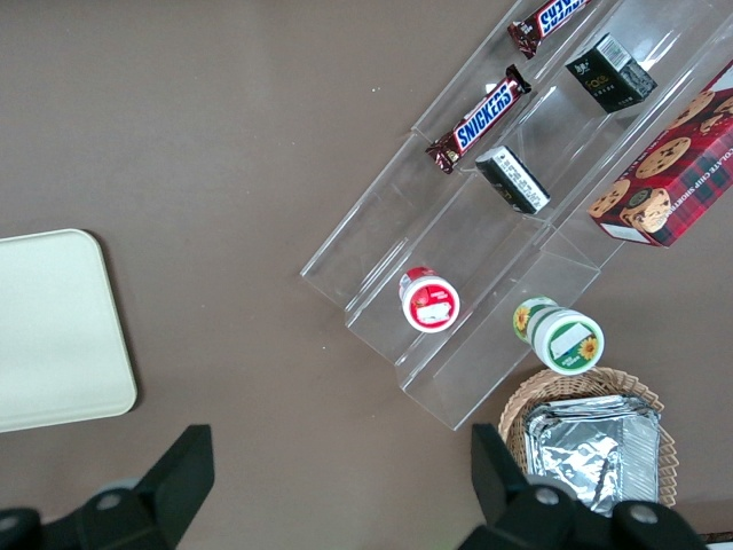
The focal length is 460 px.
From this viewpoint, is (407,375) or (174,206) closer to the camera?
(407,375)

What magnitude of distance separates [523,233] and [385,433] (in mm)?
334

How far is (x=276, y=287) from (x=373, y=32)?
0.34 meters

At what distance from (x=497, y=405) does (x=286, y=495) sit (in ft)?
1.07

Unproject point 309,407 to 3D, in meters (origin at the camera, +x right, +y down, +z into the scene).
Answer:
(-0.088, 0.188, 0.630)

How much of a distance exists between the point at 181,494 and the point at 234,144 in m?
0.51

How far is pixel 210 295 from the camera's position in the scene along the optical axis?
0.60 meters

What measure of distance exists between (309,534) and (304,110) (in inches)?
23.22

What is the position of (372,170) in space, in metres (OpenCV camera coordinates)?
(-0.001, -0.129, 0.576)

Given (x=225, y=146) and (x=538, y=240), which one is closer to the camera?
(x=538, y=240)

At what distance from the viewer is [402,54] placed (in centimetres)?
55.3

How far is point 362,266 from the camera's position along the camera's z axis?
59.7 centimetres

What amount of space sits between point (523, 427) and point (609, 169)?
0.34 meters

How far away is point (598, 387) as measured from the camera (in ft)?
1.99

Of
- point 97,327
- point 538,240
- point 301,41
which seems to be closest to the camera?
point 538,240

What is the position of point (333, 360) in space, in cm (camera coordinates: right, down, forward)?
(-5.4, 12.1, 61.9)

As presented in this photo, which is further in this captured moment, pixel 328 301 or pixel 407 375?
pixel 328 301

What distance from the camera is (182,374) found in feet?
2.02

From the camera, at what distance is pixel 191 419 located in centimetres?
65.0

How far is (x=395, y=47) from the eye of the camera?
1.808 ft

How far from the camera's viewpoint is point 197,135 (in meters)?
0.56

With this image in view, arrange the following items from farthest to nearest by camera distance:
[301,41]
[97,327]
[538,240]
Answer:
[97,327] > [301,41] > [538,240]

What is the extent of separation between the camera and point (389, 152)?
0.57 metres
